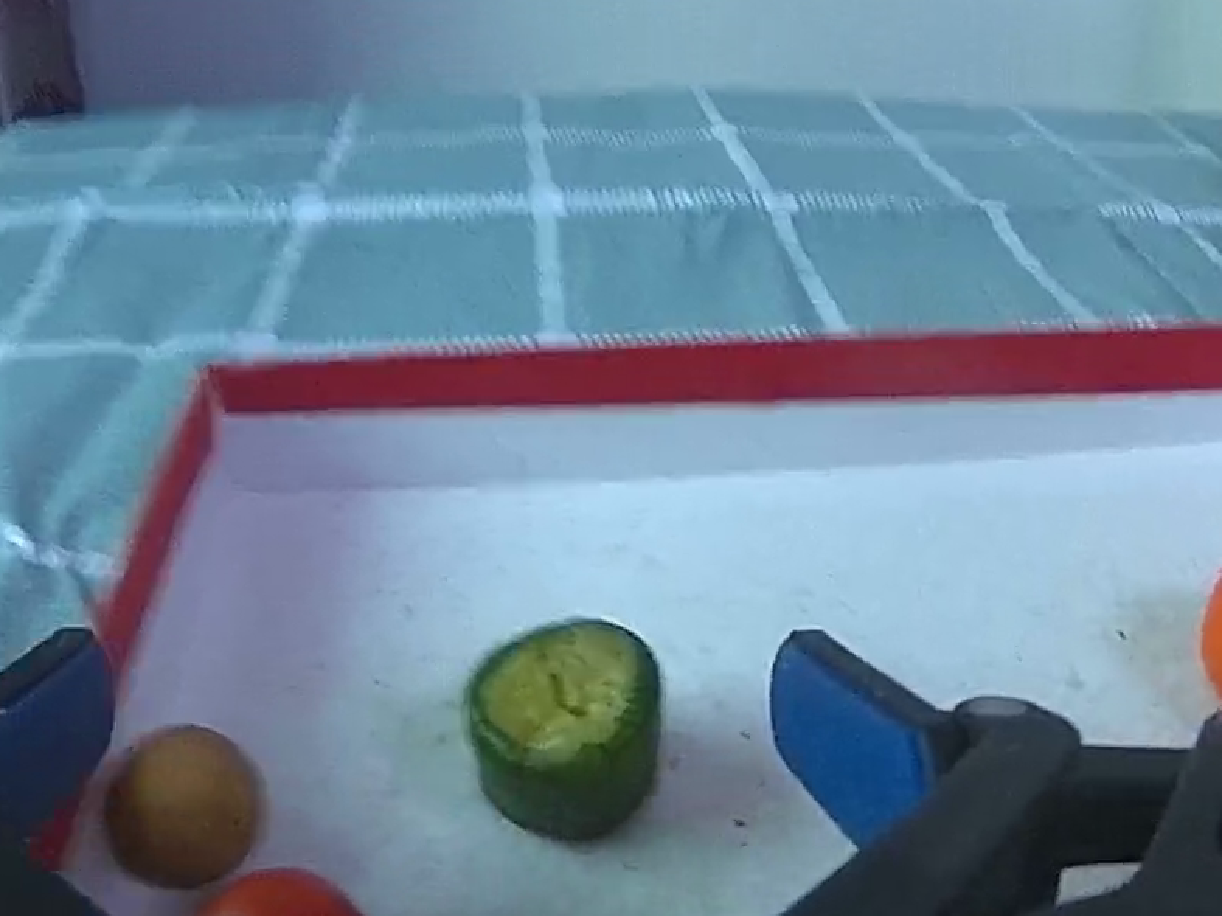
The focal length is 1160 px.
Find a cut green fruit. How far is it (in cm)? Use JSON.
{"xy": [558, 700], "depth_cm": 17.6}
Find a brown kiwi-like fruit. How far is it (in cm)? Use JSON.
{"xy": [187, 792], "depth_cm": 16.9}
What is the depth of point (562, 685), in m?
0.178
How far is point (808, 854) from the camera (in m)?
0.177
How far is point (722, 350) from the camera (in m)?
0.269
